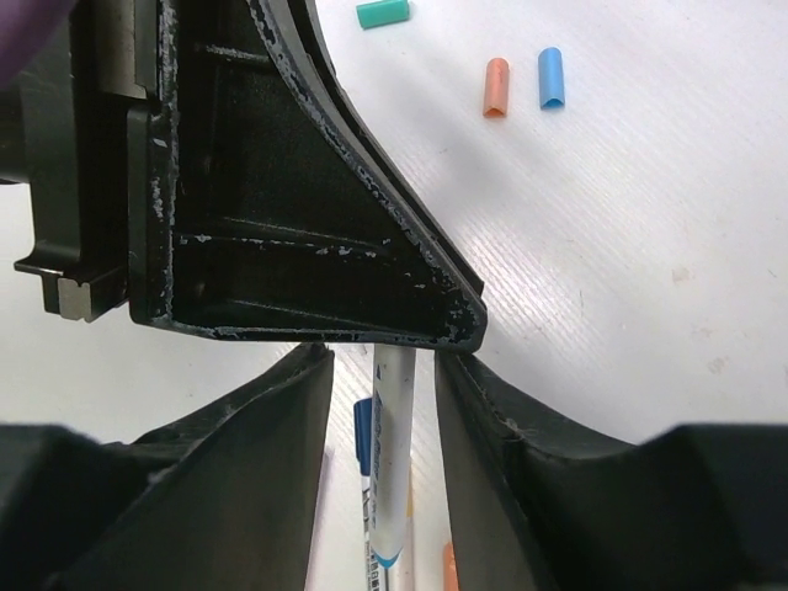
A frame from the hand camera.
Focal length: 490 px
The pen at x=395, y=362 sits 0.7 cm from the gripper's fingertips.
